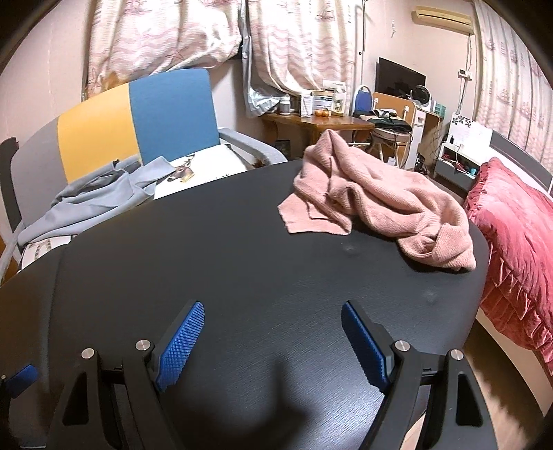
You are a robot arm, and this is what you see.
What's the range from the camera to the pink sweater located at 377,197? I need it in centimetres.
The pink sweater located at 377,197 has a depth from the camera of 34.1cm.
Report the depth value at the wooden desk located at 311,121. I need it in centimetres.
Relative to the camera, the wooden desk located at 311,121 sits at a depth of 94.6cm.
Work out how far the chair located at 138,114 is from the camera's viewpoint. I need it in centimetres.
The chair located at 138,114 sits 65.0cm from the camera.
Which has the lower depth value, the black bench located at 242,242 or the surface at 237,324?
Checking the black bench located at 242,242 against the surface at 237,324, the one with less depth is the surface at 237,324.
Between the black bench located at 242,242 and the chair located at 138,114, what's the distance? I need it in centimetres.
Taking depth into account, the black bench located at 242,242 and the chair located at 138,114 are 81.3cm apart.
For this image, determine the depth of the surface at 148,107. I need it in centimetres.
The estimated depth of the surface at 148,107 from the camera is 66.0cm.
